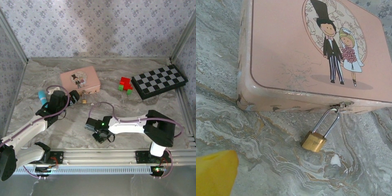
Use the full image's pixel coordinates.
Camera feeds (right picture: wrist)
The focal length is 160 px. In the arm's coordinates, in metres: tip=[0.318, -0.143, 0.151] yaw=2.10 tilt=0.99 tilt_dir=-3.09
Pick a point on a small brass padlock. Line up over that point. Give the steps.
Small brass padlock: pixel (314, 141)
Where the gripper would land: (254, 161)
Offset right in the image ≈ 0.074 m
Offset up in the image ≈ 0.027 m
Image right, in the arm's axes = (cos(yaw), sin(yaw)) = (cos(2.10), sin(2.10)) = (-0.505, 0.863)
Image up, in the arm's axes = (-sin(yaw), cos(yaw)) = (-0.863, -0.505)
Move = offset right × image right + offset up × image up = 0.074 × (-0.505, 0.863) + 0.027 × (-0.863, -0.505) = (-0.061, 0.050) m
Target = tip + move = (0.318, -0.143) + (-0.061, 0.050) = (0.257, -0.093) m
Distance to move = √((-0.061)² + 0.050²) = 0.079 m
Lined up already (within 0.02 m)? 0.079 ≥ 0.02, so no
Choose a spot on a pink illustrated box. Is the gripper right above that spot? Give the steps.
Pink illustrated box: pixel (304, 49)
Where the gripper would land: (254, 161)
Offset right in the image ≈ 0.015 m
Offset up in the image ≈ 0.117 m
Image right, in the arm's axes = (cos(yaw), sin(yaw)) = (cos(2.10), sin(2.10)) = (-0.505, 0.863)
Image up, in the arm's axes = (-sin(yaw), cos(yaw)) = (-0.863, -0.505)
Move = offset right × image right + offset up × image up = 0.015 × (-0.505, 0.863) + 0.117 × (-0.863, -0.505) = (-0.109, -0.046) m
Target = tip + move = (0.318, -0.143) + (-0.109, -0.046) = (0.209, -0.189) m
Distance to move = √((-0.109)² + (-0.046)²) = 0.118 m
Lined up (within 0.02 m)? 0.118 ≥ 0.02, so no
